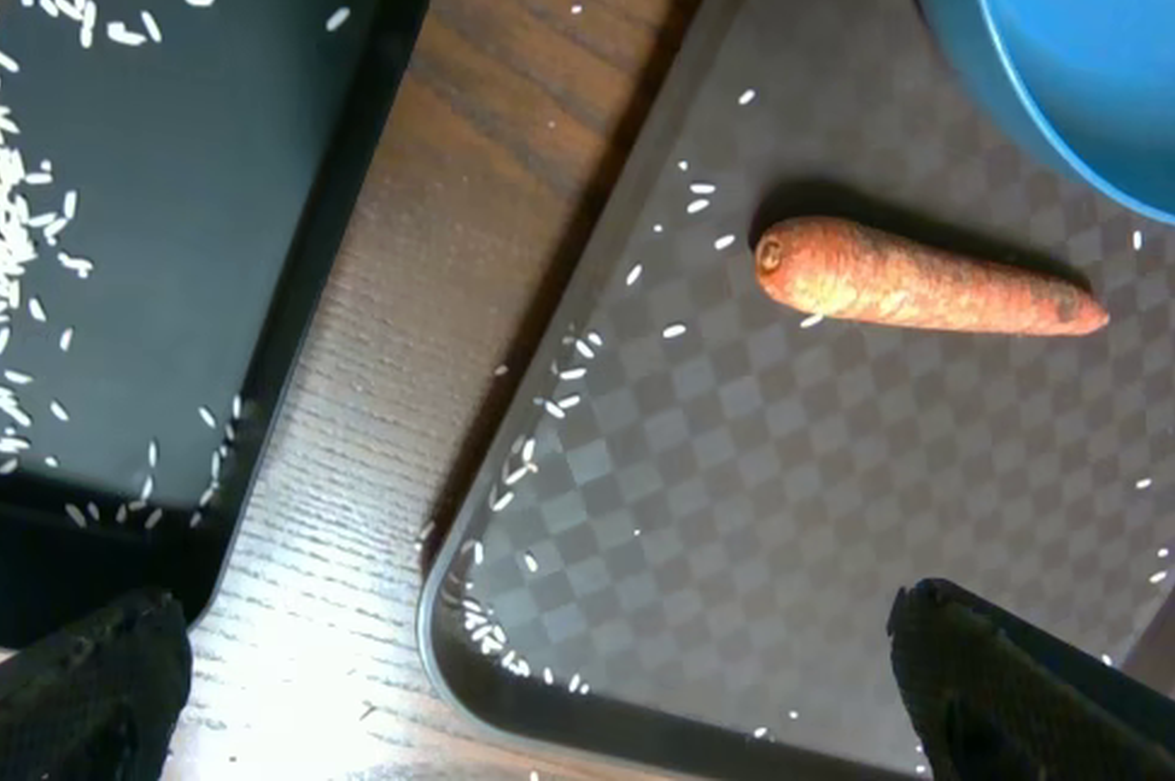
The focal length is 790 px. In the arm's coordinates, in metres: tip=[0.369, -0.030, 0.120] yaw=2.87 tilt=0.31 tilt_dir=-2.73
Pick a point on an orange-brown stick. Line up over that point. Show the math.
Orange-brown stick: at (836, 271)
Spot straight below the gripper: (419, 352)
Offset right in the picture ≈ 0.105 m
Offset up in the picture ≈ 0.025 m
Picture right, in the arm's axes = (cos(yaw), sin(yaw)) = (cos(2.87), sin(2.87)) = (-0.963, 0.268)
Picture up, in the arm's axes = (-sin(yaw), cos(yaw)) = (-0.268, -0.963)
Move = offset right × picture right + offset up × picture up = 0.105 × (-0.963, 0.268) + 0.025 × (-0.268, -0.963) = (-0.108, 0.004) m
Goal = tip + move = (0.369, -0.030) + (-0.108, 0.004) = (0.261, -0.026) m
Distance to move = √((-0.108)² + 0.004²) = 0.108 m
Lined up before the move (within 0.02 m)? 0.108 ≥ 0.02, so no
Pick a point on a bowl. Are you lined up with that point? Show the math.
Bowl: at (1115, 18)
Spot straight below the gripper: (419, 352)
Offset right in the picture ≈ 0.204 m
Offset up in the picture ≈ 0.093 m
Picture right, in the arm's axes = (cos(yaw), sin(yaw)) = (cos(2.87), sin(2.87)) = (-0.963, 0.268)
Picture up, in the arm's axes = (-sin(yaw), cos(yaw)) = (-0.268, -0.963)
Move = offset right × picture right + offset up × picture up = 0.204 × (-0.963, 0.268) + 0.093 × (-0.268, -0.963) = (-0.221, -0.035) m
Goal = tip + move = (0.369, -0.030) + (-0.221, -0.035) = (0.148, -0.065) m
Distance to move = √((-0.221)² + (-0.035)²) = 0.224 m
Lined up (within 0.02 m)? 0.224 ≥ 0.02, so no
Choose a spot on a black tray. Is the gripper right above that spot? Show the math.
Black tray: at (787, 466)
Spot straight below the gripper: (419, 352)
Offset right in the picture ≈ 0.115 m
Offset up in the picture ≈ -0.043 m
Picture right, in the arm's axes = (cos(yaw), sin(yaw)) = (cos(2.87), sin(2.87)) = (-0.963, 0.268)
Picture up, in the arm's axes = (-sin(yaw), cos(yaw)) = (-0.268, -0.963)
Move = offset right × picture right + offset up × picture up = 0.115 × (-0.963, 0.268) + (-0.043) × (-0.268, -0.963) = (-0.099, 0.072) m
Goal = tip + move = (0.369, -0.030) + (-0.099, 0.072) = (0.270, 0.042) m
Distance to move = √((-0.099)² + 0.072²) = 0.122 m
Lined up (within 0.02 m)? 0.122 ≥ 0.02, so no
